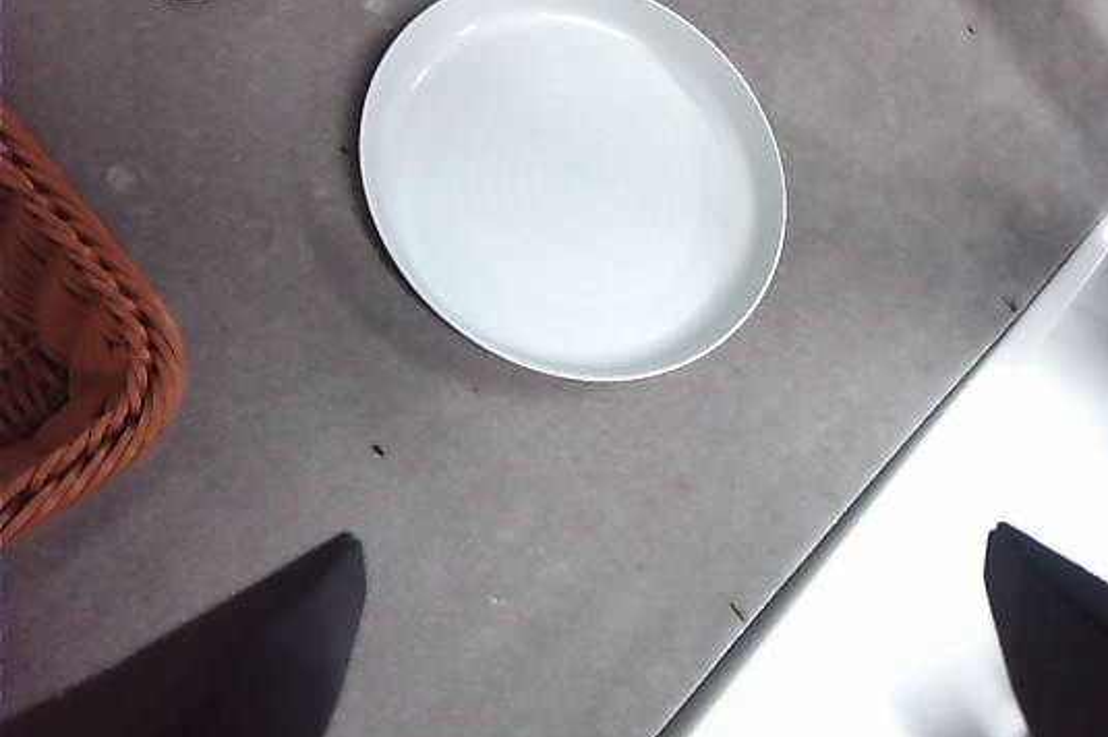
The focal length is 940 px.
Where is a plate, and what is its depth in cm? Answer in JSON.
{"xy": [576, 193], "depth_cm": 41.3}
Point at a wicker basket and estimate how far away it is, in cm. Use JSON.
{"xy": [90, 338], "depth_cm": 29.2}
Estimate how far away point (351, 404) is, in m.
0.358
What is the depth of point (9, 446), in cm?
31.3
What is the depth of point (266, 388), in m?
0.348
